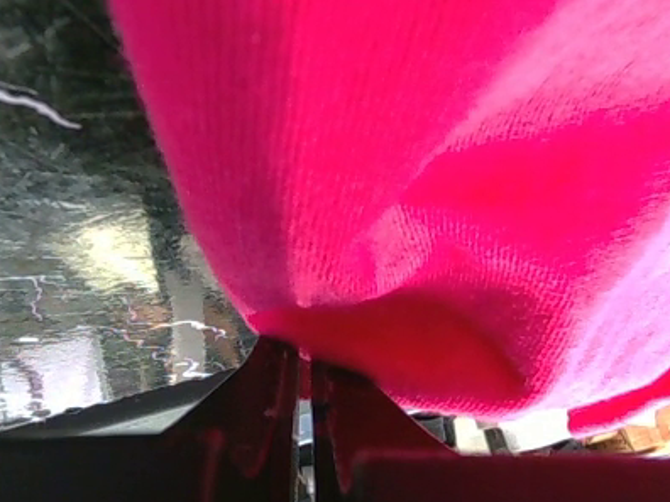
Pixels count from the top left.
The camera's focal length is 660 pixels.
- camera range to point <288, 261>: 8.8 cm
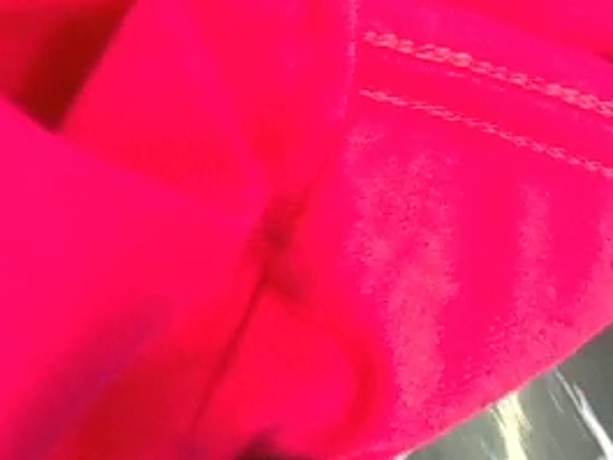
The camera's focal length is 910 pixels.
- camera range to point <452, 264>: 13.7 cm
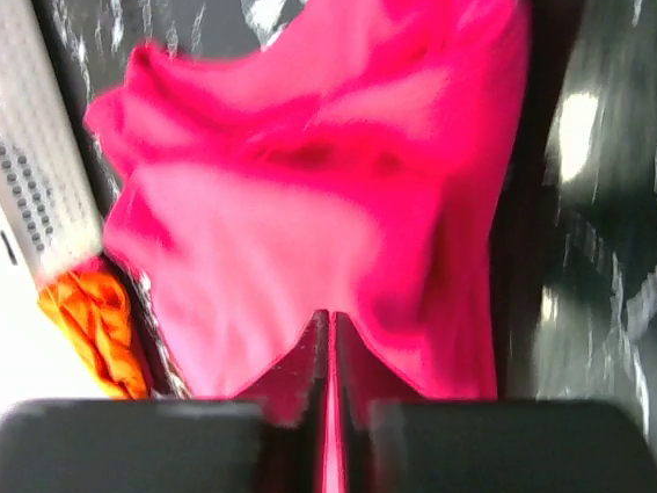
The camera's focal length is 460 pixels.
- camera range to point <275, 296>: 19.7 cm
